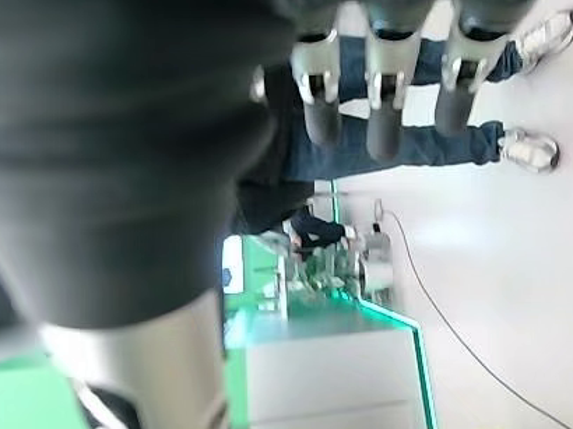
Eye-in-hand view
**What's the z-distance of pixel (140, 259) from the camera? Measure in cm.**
Around 6.7 centimeters.

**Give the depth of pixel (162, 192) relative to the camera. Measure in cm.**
Around 6.2 centimeters.

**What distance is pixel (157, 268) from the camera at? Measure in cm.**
Around 6.8 centimeters.

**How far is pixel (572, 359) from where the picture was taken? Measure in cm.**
Around 120.6 centimeters.

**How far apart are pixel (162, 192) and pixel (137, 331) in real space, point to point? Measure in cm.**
Around 2.5 centimeters.

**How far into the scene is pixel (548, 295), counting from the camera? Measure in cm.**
Around 131.0 centimeters.

